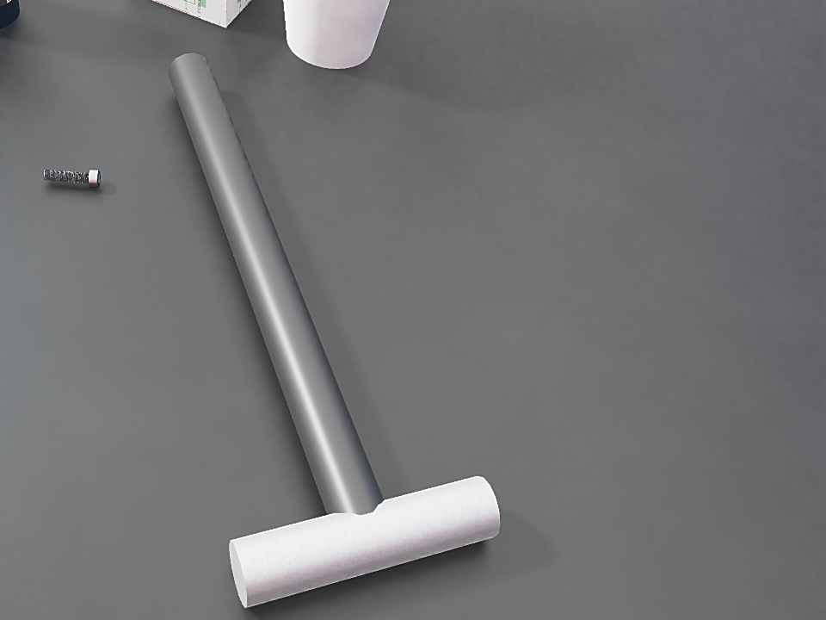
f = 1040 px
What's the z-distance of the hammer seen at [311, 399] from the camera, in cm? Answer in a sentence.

Looking through the camera, the hammer seen at [311, 399] is about 46.1 centimeters away.

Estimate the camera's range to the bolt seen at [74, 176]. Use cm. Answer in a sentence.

From where the picture was taken, the bolt seen at [74, 176] is about 54.8 centimeters away.

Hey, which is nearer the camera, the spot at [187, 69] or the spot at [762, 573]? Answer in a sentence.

Looking at the spot at [187, 69] and the spot at [762, 573], what sits nearer the lens is the spot at [762, 573].

